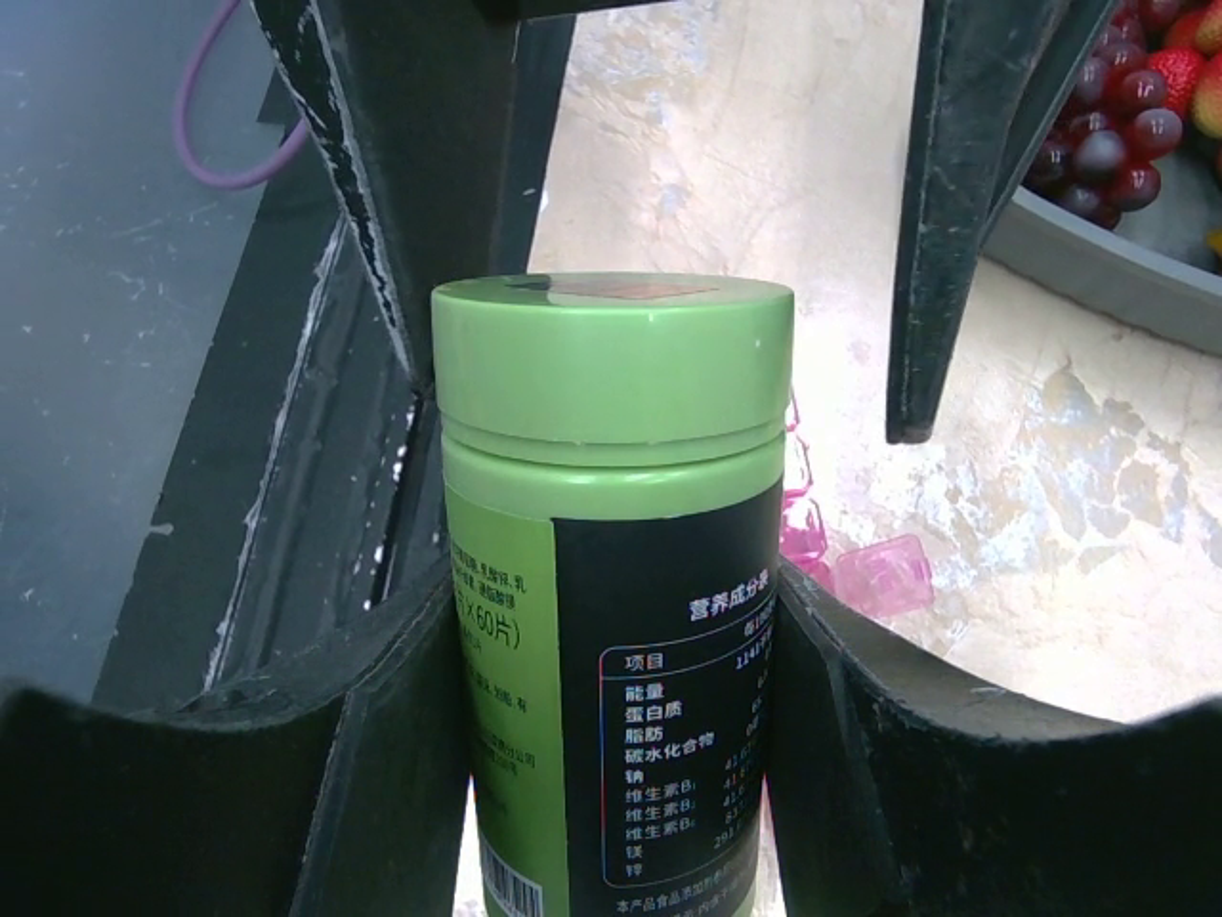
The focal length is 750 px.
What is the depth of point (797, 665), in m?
0.11
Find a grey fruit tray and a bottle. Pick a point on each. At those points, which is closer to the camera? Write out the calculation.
Grey fruit tray: pixel (1148, 276), depth ≈ 30.6 cm
Bottle: pixel (613, 402), depth ≈ 8.3 cm
Compare the depths: 8.3 < 30.6
Closer to the camera: bottle
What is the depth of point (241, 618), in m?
0.33
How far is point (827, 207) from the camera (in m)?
0.39
